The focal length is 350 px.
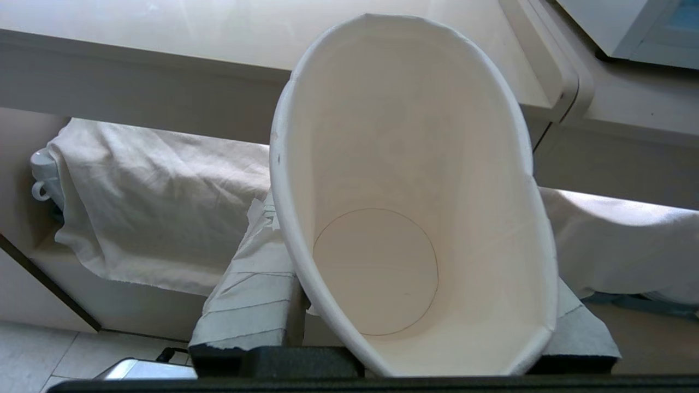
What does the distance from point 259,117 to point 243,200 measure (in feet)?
1.023

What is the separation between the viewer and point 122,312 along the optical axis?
875mm

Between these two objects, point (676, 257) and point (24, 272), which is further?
point (24, 272)

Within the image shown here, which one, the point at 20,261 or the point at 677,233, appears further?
the point at 20,261

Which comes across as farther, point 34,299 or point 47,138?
point 34,299

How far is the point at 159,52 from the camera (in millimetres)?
335

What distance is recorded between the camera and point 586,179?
0.401m

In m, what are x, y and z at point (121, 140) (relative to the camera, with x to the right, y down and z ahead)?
(-0.442, -0.110, 0.677)

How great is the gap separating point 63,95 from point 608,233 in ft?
2.689

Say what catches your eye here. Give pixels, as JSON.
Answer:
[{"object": "cup", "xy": [409, 179]}]

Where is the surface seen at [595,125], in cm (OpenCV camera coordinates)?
(23.4, -6.8, 33.8)

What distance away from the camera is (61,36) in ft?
1.101

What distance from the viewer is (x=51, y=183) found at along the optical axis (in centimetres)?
66.6

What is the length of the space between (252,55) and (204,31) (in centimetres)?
7.1

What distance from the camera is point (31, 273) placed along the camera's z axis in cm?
73.0

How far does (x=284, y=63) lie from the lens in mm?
342

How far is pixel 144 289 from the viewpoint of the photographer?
0.753m

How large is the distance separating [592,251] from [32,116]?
1.067m
